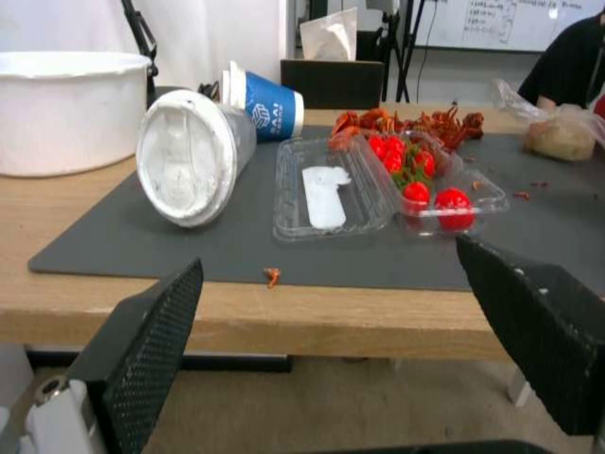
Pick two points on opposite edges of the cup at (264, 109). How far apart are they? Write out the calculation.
True span: about 12.6 cm
Edge pixels: (222, 89), (302, 127)
Span in the image = sqrt((302 - 222)^2 + (127 - 89)^2) = 89 px
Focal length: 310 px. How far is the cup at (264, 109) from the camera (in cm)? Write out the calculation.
Depth = focal length * true span / span in the image = 310 * 12.6 / 89 = 43.9 cm
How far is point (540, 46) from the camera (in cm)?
231.2
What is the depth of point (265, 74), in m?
0.740
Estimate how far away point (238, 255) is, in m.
0.253
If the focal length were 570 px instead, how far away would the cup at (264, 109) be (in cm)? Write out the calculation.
Depth = focal length * true span / span in the image = 570 * 12.6 / 89 = 80.7 cm
